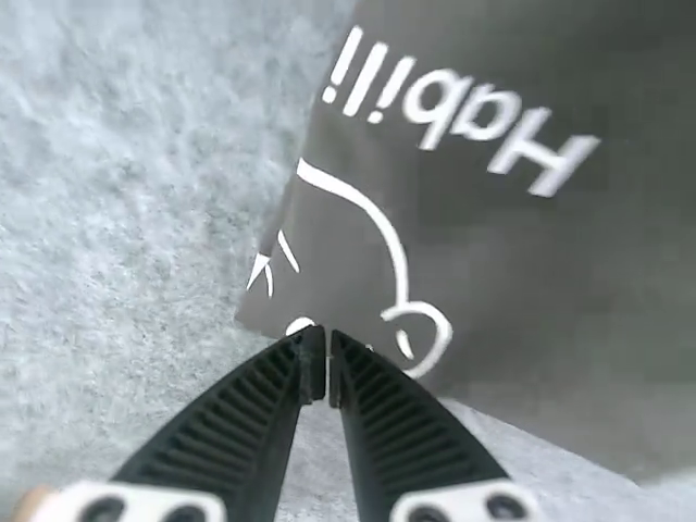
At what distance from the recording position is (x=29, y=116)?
14.6 centimetres

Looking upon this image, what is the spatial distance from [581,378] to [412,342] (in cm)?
5.4

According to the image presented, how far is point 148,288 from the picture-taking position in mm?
178

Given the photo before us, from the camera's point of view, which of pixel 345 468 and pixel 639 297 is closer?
pixel 639 297

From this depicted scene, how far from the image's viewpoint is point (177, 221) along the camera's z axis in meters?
0.16

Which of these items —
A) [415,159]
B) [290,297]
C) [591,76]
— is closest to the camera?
[591,76]

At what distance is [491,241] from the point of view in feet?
0.48

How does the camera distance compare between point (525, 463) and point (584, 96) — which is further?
point (525, 463)

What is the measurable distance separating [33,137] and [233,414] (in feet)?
0.38

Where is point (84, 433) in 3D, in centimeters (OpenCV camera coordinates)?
(-12.5, 7.8, 22.5)

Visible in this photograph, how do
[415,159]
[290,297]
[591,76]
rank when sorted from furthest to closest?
[290,297] > [415,159] > [591,76]

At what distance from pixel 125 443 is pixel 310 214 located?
0.15 metres

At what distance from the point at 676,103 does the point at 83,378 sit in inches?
8.95

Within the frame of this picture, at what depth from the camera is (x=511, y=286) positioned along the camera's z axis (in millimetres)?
149

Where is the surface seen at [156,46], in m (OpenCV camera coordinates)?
(-0.054, -0.057, 0.131)

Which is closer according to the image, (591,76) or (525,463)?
(591,76)

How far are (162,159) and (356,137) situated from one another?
6.0cm

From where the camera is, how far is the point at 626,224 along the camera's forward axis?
136mm

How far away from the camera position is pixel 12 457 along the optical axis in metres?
0.24

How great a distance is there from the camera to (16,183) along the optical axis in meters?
0.16

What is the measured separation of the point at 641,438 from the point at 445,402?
68 millimetres

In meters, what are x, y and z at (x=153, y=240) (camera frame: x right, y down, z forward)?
(-0.069, -0.007, 0.166)

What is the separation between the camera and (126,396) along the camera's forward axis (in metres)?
0.21
